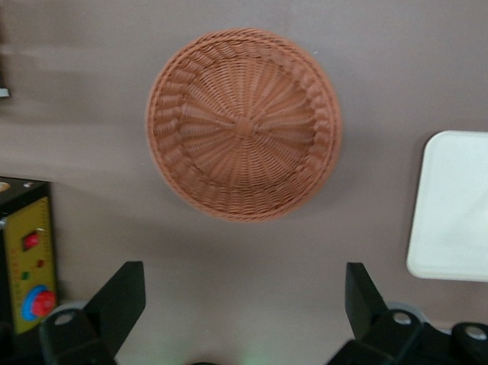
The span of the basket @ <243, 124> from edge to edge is 11.4 in.
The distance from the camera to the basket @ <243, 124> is 21.7 in.
